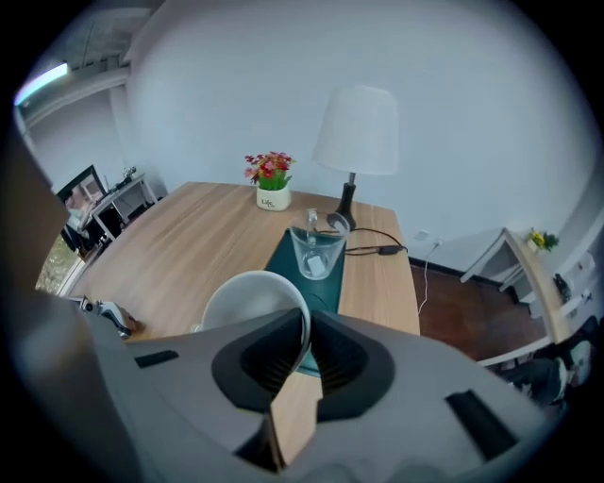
Query: If I'm looking through this camera, how far away is the white cup @ <247, 300> (millimetres)? Tell me briefly.
Result: It's 120 mm away.
Query: Who's closer to the camera, the spot at pixel <276, 242> or the spot at pixel <427, 305>? Tell me briefly.
Result: Should be the spot at pixel <276, 242>.
Query: How far from the camera would you say the spot at pixel <380, 250> is (millimetres)? Tell me briefly.
Result: The spot at pixel <380, 250> sits about 358 mm away.
